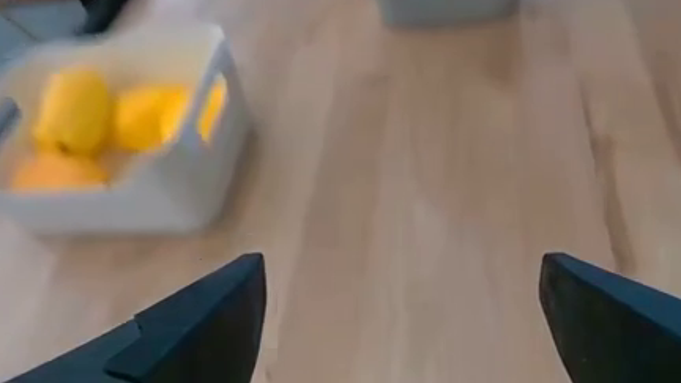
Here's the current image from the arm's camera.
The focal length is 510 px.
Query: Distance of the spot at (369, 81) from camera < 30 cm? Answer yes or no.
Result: No.
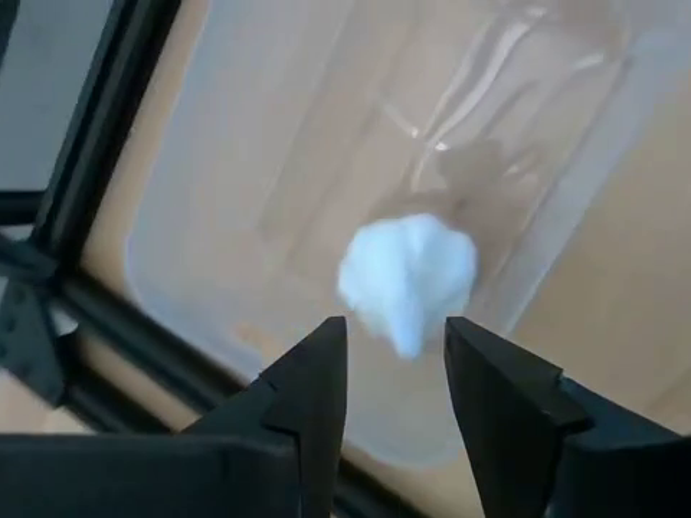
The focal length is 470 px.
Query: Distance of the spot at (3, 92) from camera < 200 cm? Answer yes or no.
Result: Yes.
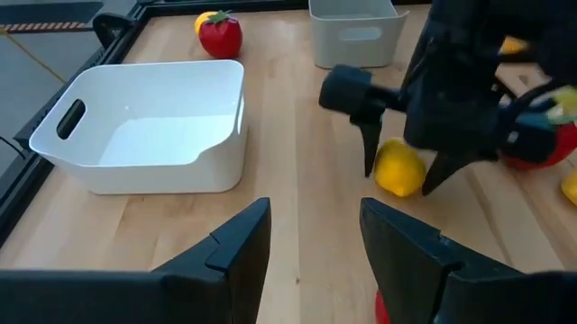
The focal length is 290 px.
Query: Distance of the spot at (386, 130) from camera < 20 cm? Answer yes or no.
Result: No.
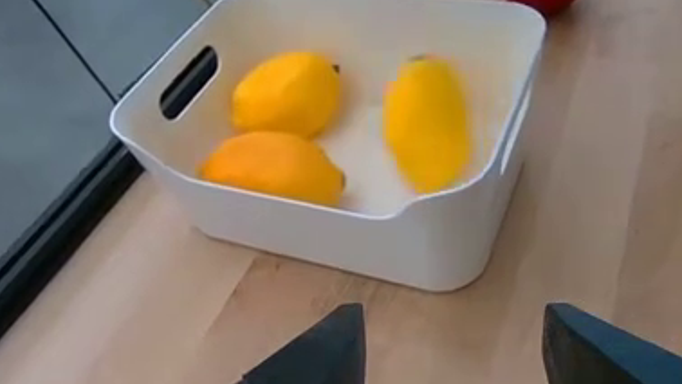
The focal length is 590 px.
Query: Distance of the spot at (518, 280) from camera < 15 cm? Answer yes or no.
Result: No.
